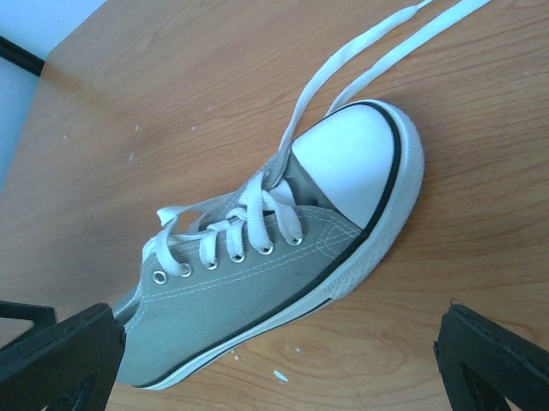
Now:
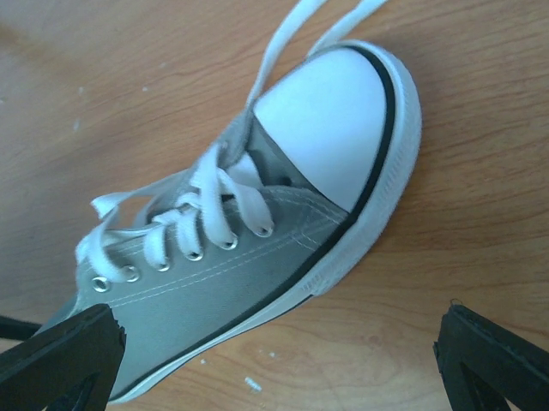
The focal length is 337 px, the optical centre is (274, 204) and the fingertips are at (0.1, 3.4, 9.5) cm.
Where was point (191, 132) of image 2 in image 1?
[232, 163]
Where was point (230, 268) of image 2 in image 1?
[265, 269]
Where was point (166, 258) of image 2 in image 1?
[215, 258]
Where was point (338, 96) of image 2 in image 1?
[356, 136]
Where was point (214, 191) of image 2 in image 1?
[258, 207]
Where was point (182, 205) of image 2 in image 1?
[231, 217]
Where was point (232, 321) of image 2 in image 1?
[263, 315]
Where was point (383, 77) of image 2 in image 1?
[392, 127]
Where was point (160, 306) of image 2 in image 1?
[206, 299]
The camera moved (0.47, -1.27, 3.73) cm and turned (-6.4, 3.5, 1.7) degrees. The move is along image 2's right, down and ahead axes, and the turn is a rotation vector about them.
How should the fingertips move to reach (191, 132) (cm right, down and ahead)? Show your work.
Same point in image 1: (232, 163)
Lens distortion: small
Without the rotation = (232, 163) rotated by (6.4, -3.5, -1.7) degrees = (208, 125)
Shift in x = 208 - 191 = 17 px
Pixels from centre = 208 - 274 = -66 px
Depth = (focal length * move right - pixels from centre * move ahead) / shift = (337 * 0.47 - (-66) * 3.73) / 17 = (158.39 - (-246.18)) / 17 = 404.57 / 17 = 23.8 cm
Right of the camera = (x - centre x) * depth / focal length = (191 - 274) * 23.8 / 337 = -5.9 cm
Down from the camera = (y - centre y) * depth / focal length = (132 - 204) * 23.8 / 337 = -5.1 cm
Offset = (right, down, depth) - fingertips = (-5.9, -5.1, 23.8) - (0.1, 3.4, 9.5) = (-6.0, -8.5, 14.3) cm
Between the fingers? no
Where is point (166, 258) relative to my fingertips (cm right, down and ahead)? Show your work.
Same point in image 1: (215, 258)
Lens distortion: small
Without the rotation = (215, 258) rotated by (6.4, -3.5, -1.7) degrees = (195, 222)
Shift in y = 222 - 258 = -36 px
Pixels from centre = 222 - 204 = 18 px
Depth = (focal length * move down - pixels from centre * move ahead) / shift = (337 * (-1.27) - 18 * 3.73) / (-36) = (-427.99 - 67.14) / (-36) = -495.13 / (-36) = 13.8 cm
Right of the camera = (x - centre x) * depth / focal length = (166 - 274) * 13.8 / 337 = -4.4 cm
Down from the camera = (y - centre y) * depth / focal length = (258 - 204) * 13.8 / 337 = 2.2 cm
Offset = (right, down, depth) - fingertips = (-4.4, 2.2, 13.8) - (0.1, 3.4, 9.5) = (-4.5, -1.2, 4.3) cm
Between the fingers? no
